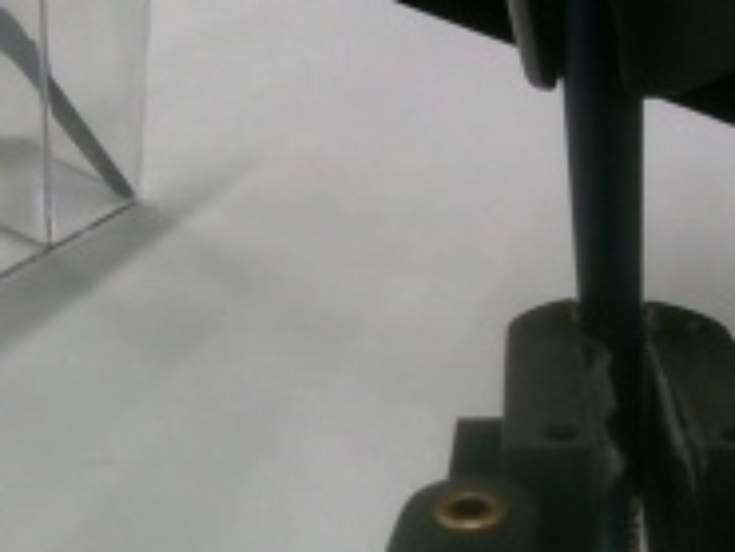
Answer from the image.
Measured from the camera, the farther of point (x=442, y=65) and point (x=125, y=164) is point (x=442, y=65).
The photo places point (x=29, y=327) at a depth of 0.241 meters.
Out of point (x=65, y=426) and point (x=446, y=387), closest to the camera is point (x=65, y=426).
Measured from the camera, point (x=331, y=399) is 0.238 meters away.
